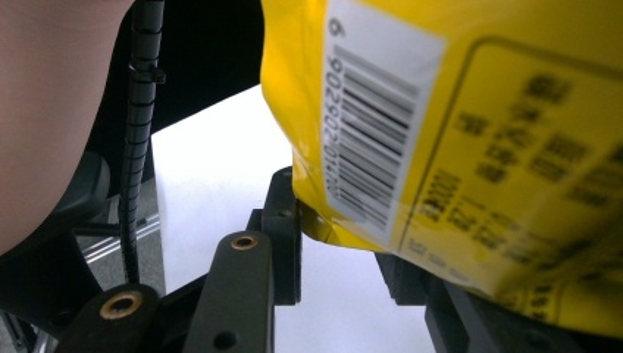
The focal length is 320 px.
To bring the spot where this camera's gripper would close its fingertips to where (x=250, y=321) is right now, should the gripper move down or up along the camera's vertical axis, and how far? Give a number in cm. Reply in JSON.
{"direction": "down", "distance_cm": 1.8}

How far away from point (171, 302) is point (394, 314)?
0.155 meters

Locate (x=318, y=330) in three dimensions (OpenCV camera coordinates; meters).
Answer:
(0.004, 0.093, 0.193)

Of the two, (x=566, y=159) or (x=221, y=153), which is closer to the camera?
(x=566, y=159)

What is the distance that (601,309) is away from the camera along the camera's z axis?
4.9 centimetres

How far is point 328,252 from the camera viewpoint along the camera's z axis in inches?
8.96

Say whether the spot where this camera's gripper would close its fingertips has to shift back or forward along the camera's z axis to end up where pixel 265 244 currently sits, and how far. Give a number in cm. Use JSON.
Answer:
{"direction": "back", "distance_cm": 4.0}

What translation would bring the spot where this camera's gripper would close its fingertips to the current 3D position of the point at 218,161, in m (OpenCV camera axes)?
(-0.104, -0.022, 0.217)

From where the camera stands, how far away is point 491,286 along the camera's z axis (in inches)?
2.18

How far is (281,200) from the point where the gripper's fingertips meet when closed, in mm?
28

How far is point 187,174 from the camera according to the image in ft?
1.078

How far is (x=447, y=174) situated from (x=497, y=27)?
0.066 ft

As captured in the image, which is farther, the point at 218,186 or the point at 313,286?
the point at 218,186

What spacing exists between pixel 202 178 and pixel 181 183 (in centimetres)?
2.3

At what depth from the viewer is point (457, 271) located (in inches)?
2.30

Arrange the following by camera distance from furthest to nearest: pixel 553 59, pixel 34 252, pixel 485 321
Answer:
pixel 34 252
pixel 485 321
pixel 553 59

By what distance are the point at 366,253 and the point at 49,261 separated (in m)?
0.277

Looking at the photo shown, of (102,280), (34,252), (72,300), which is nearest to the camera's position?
(34,252)

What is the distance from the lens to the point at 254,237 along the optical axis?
0.247 feet

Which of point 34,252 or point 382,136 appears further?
point 34,252

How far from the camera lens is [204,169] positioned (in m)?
0.326

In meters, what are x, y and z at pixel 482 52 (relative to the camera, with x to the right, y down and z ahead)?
(0.020, -0.014, 0.036)

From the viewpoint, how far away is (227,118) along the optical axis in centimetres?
37.7

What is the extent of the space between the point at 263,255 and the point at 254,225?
0.83 inches

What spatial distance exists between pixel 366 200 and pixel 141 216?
1376 mm

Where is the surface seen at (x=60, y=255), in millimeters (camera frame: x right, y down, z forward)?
(-226, 72, 287)

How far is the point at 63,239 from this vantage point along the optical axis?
0.930ft
